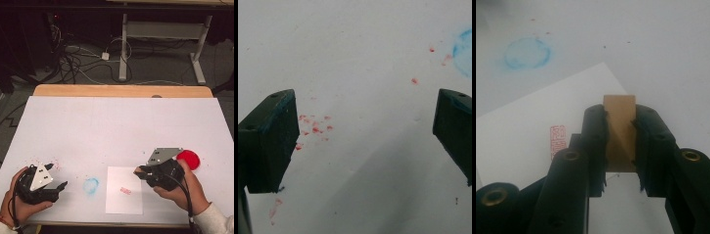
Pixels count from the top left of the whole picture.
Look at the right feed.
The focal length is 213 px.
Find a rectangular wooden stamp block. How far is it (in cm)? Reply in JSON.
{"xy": [619, 128], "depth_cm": 9.8}
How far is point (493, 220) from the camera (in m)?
0.05
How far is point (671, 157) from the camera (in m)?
0.07
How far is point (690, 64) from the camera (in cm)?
22.9
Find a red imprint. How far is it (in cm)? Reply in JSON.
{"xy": [557, 141], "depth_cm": 18.4}
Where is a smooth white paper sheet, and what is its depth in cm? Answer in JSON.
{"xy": [522, 132], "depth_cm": 18.6}
